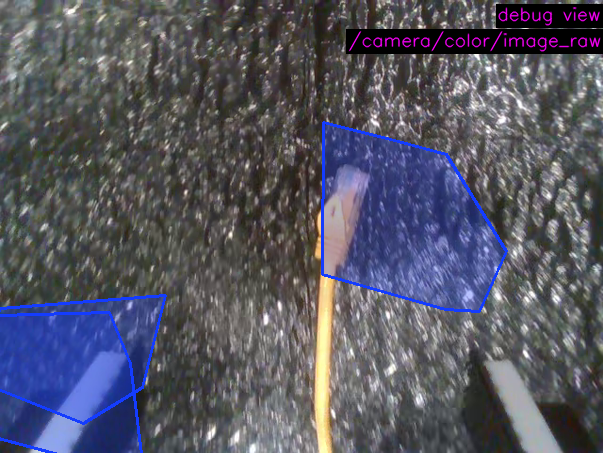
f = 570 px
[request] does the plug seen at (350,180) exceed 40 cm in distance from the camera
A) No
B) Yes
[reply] A) No
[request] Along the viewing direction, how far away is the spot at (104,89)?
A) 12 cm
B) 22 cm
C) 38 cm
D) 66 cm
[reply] B) 22 cm
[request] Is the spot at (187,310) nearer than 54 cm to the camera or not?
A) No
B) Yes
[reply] B) Yes
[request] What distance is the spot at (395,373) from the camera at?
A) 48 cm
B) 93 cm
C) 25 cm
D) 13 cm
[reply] C) 25 cm
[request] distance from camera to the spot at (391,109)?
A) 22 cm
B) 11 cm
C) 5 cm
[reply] A) 22 cm
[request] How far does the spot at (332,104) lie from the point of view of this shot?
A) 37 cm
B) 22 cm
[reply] B) 22 cm
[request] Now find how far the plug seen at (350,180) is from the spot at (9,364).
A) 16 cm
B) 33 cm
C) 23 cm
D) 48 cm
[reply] A) 16 cm
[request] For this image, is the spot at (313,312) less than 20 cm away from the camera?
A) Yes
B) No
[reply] B) No
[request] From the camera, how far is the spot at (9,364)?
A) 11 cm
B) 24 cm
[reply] B) 24 cm
